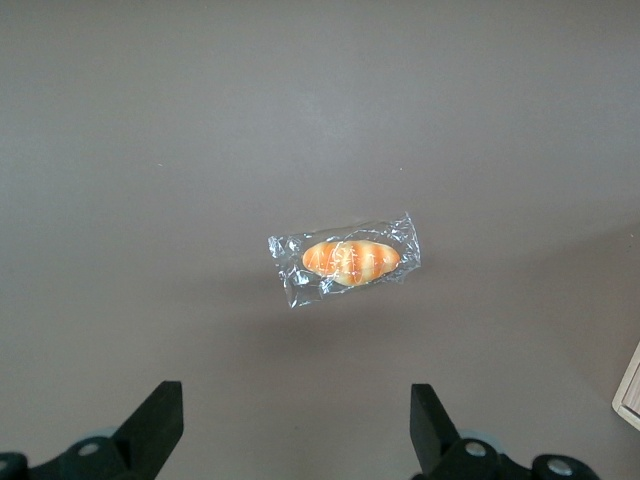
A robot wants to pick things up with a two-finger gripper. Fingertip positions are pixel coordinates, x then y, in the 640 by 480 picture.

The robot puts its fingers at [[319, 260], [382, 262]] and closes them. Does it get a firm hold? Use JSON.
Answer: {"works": false, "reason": "too_narrow"}

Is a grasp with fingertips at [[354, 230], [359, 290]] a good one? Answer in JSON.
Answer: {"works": true}

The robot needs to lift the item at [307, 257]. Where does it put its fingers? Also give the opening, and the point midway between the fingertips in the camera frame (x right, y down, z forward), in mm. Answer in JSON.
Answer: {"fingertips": [[347, 229], [358, 292]], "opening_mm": 90, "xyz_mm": [41, 22, 538]}

